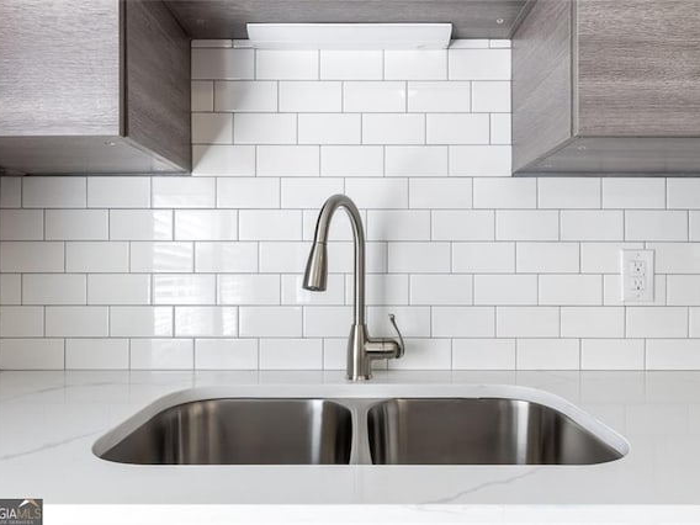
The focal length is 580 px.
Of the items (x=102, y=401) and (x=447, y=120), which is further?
(x=447, y=120)

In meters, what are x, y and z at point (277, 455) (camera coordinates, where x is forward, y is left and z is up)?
(1.23, 0.15, -0.41)

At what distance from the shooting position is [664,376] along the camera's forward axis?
1330mm

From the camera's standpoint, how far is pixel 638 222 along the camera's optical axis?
139 centimetres

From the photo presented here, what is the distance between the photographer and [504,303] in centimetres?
140

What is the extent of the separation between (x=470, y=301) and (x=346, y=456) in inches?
18.6

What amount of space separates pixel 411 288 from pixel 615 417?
0.56 meters

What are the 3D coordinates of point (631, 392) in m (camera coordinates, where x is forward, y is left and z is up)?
(1.16, -0.56, -0.26)

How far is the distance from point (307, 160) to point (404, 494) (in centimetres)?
92

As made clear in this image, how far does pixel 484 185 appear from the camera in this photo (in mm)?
1398

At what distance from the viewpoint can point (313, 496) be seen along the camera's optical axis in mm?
654

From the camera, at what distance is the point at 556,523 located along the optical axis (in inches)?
24.1

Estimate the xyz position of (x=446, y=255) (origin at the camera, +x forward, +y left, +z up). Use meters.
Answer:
(1.40, -0.23, 0.02)

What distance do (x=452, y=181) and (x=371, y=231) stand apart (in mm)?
229

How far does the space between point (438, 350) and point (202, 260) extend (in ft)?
1.98

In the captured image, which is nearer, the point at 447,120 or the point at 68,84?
the point at 68,84

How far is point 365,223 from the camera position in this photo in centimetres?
140

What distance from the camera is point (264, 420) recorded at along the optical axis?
1237 millimetres

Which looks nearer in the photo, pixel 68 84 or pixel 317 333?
pixel 68 84

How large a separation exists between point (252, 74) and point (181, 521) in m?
1.07

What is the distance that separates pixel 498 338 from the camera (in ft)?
4.58
